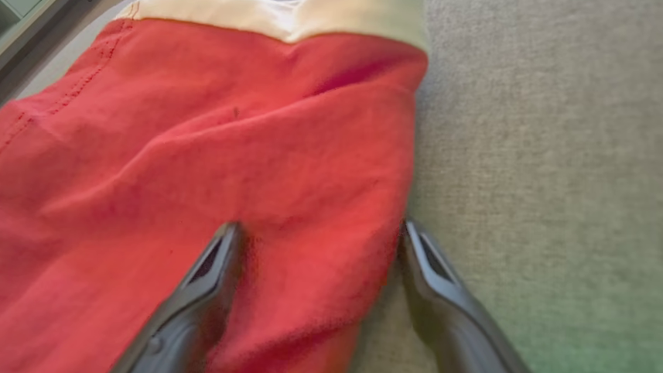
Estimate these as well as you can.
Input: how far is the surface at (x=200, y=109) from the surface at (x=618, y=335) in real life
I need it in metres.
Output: 0.130 metres
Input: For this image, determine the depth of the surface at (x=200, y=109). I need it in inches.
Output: 5.3 inches
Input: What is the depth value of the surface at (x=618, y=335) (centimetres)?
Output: 6.9 centimetres
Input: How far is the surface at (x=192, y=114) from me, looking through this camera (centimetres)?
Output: 13.3 centimetres
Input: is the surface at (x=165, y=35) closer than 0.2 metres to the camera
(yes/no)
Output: Yes
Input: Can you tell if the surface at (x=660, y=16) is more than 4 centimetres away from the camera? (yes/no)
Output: Yes
